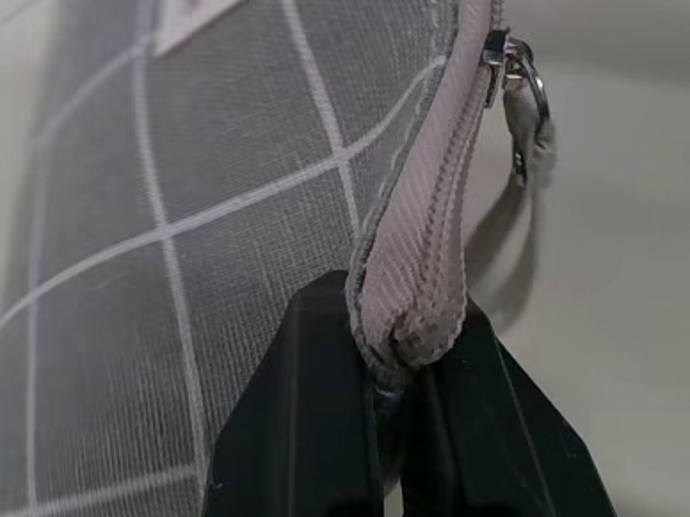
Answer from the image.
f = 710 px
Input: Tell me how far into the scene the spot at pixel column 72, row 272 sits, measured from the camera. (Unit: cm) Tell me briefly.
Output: That's 14.1cm.
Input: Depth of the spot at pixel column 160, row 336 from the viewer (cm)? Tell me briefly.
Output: The depth is 11.9cm.
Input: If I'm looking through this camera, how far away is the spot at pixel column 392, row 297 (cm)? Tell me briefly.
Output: About 7.1cm.
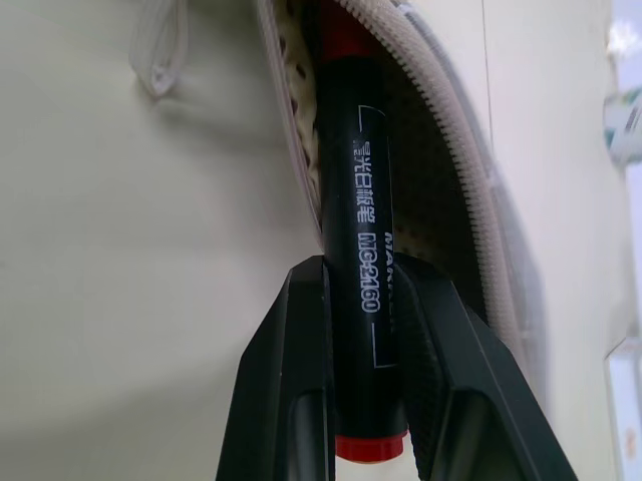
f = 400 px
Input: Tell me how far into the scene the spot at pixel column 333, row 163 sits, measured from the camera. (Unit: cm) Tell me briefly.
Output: That's 9.3cm.
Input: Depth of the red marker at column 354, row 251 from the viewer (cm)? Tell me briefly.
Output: The depth is 8.8cm.
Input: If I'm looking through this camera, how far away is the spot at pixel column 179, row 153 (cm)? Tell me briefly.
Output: About 13.6cm.
